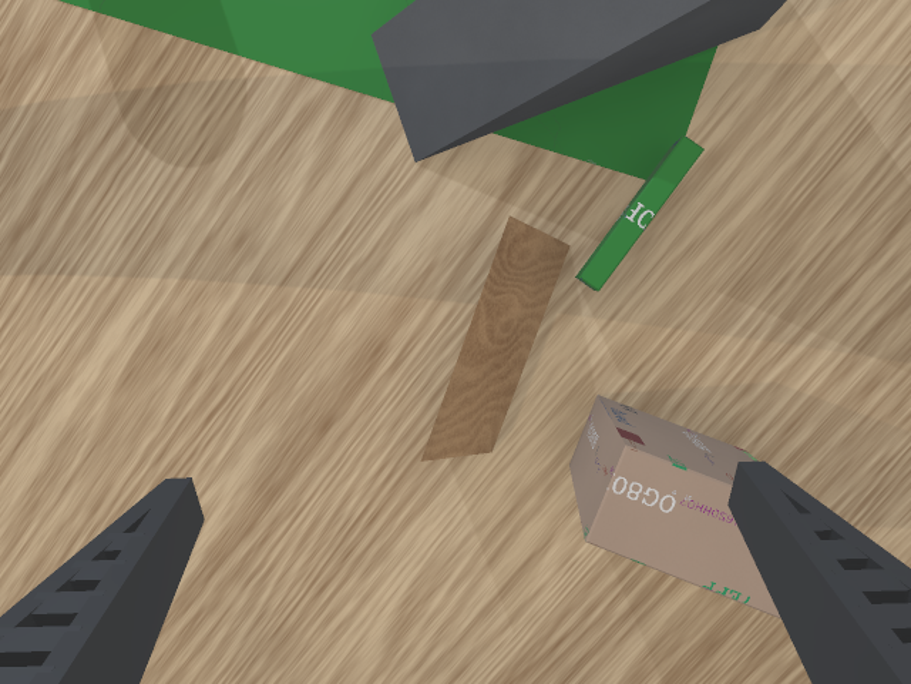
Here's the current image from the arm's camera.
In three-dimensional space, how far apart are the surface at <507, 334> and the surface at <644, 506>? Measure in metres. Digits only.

0.102

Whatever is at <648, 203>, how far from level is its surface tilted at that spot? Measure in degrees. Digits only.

1

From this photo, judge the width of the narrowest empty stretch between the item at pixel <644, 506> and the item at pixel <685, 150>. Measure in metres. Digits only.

0.052

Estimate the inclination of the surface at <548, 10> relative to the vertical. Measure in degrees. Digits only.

61

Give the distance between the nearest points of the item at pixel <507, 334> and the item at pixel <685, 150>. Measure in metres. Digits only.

0.008

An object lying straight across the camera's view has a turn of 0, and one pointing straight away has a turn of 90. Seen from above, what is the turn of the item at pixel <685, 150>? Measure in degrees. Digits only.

55

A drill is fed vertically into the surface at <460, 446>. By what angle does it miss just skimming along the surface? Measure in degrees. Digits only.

30

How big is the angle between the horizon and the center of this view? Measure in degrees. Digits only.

81

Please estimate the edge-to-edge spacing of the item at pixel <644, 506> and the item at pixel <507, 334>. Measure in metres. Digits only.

0.039

